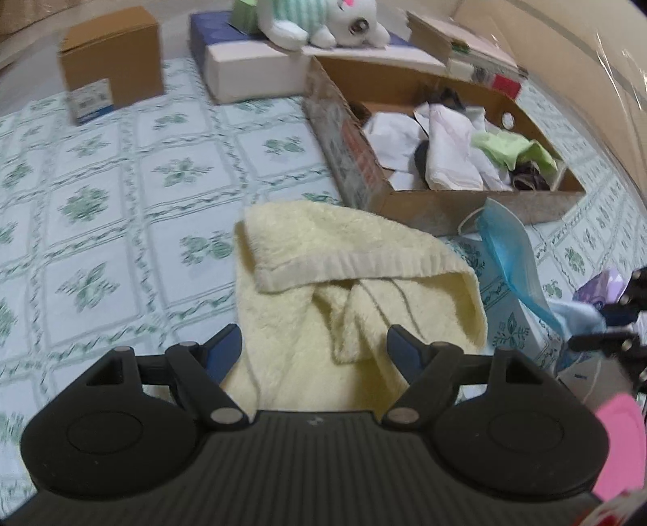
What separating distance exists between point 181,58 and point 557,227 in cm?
60.9

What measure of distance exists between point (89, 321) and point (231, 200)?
144 mm

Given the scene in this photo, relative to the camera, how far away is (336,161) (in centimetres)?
25.7

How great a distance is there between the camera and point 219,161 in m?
0.256

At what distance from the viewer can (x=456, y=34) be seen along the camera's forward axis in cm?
40.9

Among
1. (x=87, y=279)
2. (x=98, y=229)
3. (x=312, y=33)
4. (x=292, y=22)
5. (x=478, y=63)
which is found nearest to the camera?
(x=87, y=279)

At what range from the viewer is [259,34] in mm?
309

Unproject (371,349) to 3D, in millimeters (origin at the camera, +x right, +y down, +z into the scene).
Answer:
(32, 53, 163)

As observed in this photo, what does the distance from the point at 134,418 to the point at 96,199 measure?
230 millimetres

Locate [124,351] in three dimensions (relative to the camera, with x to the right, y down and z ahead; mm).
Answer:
(-67, 33, 87)

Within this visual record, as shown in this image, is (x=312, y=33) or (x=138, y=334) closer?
(x=138, y=334)

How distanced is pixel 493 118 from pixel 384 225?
0.389m

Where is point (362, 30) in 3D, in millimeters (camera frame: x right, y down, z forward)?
(60, -286, 301)

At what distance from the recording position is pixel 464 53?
38.9 centimetres

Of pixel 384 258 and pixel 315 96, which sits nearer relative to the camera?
pixel 384 258

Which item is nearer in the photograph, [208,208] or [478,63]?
[208,208]

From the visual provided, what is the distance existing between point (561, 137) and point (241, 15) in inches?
30.44

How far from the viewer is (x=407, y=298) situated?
0.613ft

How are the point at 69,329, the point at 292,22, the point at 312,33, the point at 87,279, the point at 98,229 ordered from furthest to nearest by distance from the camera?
the point at 312,33 > the point at 292,22 > the point at 98,229 > the point at 87,279 > the point at 69,329

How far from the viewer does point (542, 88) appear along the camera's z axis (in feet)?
2.845

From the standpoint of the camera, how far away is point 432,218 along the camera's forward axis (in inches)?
8.64

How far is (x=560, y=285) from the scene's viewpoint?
261 mm

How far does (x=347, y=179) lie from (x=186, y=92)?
244 millimetres
